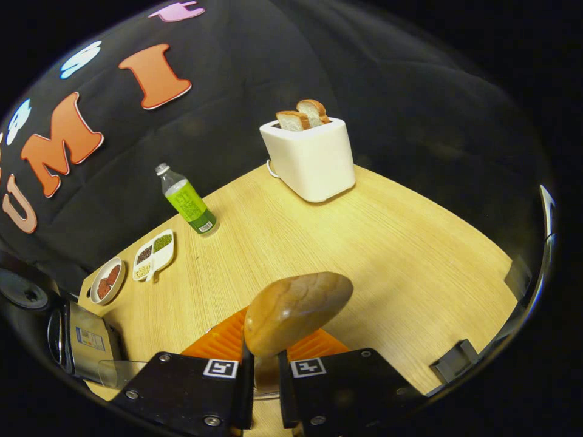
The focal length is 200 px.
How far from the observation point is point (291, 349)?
82 millimetres

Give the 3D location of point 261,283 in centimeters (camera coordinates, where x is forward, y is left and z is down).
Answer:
(27.5, 4.3, 11.2)

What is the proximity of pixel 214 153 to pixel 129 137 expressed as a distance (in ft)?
0.921

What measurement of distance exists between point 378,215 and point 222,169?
48.0 centimetres

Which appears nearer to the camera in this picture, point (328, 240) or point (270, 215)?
point (328, 240)

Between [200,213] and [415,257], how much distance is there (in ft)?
1.303

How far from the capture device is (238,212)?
438mm

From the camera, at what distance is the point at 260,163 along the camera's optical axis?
0.620m

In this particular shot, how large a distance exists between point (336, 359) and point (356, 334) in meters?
0.148

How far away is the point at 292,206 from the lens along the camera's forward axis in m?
0.397

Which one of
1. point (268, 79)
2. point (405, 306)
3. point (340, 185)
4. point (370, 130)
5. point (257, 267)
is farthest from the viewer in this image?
point (370, 130)

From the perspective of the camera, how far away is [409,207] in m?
0.303

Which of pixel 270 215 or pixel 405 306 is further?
pixel 270 215

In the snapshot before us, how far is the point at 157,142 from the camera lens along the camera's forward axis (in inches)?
16.49

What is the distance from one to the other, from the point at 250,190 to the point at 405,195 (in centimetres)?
37.6

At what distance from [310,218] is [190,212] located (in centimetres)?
23.5

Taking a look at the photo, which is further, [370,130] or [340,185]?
[370,130]

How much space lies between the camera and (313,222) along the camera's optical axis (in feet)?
1.134

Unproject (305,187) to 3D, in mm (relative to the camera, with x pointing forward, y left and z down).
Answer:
(342, -26, -62)

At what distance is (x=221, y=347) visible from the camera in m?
0.077

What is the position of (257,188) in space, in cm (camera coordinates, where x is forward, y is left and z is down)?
(49.6, 8.8, -9.0)

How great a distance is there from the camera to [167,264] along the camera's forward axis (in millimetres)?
356

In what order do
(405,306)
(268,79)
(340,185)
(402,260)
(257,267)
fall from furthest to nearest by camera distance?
(268,79) > (340,185) > (257,267) > (402,260) > (405,306)
